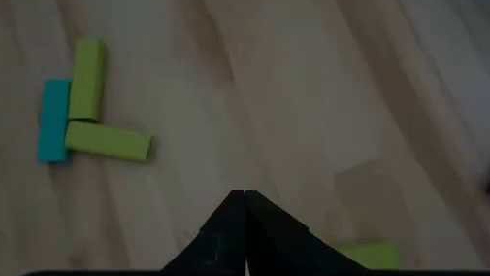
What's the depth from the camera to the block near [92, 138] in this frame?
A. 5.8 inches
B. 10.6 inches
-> B. 10.6 inches
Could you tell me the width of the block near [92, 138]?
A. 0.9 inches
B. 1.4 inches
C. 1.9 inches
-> A. 0.9 inches
